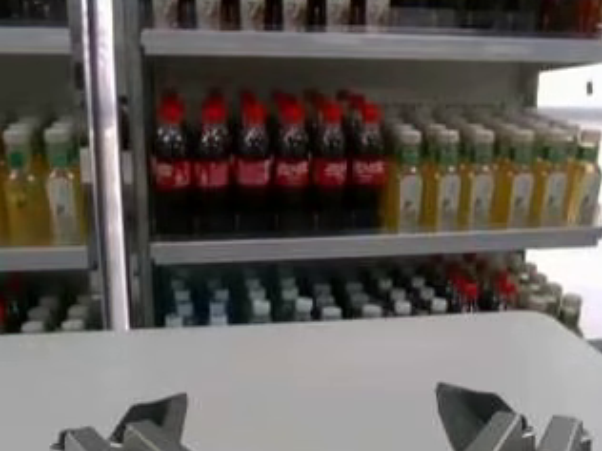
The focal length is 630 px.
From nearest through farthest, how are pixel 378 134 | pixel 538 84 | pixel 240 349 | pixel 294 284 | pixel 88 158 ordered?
pixel 240 349 < pixel 88 158 < pixel 378 134 < pixel 294 284 < pixel 538 84

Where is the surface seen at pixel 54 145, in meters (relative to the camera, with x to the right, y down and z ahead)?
(-0.417, -0.134, 1.076)

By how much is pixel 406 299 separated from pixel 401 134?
1.120 feet

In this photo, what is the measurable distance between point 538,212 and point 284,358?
84.7 centimetres

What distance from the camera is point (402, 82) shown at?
1.49 metres

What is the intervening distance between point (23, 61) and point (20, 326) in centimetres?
56.3

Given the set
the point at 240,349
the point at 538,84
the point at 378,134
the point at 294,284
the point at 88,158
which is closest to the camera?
the point at 240,349

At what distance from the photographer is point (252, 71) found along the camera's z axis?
1.41m

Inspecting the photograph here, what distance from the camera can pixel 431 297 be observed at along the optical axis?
126.5cm

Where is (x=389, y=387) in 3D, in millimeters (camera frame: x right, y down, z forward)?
(72, 132, 508)

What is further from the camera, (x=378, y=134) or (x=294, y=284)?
(x=294, y=284)

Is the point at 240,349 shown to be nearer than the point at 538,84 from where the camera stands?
Yes

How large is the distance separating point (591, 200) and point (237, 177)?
0.70 m

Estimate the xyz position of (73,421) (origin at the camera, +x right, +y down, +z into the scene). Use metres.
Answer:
(-0.165, 0.142, 0.448)

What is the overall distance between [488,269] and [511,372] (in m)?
0.87

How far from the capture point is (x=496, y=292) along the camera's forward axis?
125.9 centimetres

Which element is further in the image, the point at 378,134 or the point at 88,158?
the point at 378,134

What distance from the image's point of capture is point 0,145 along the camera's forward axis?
44.17 inches

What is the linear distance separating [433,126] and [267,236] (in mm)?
390

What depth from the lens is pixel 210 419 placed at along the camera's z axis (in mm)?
456

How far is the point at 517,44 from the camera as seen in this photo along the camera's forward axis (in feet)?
3.79

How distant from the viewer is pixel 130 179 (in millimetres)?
1030

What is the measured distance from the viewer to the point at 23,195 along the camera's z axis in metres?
1.08
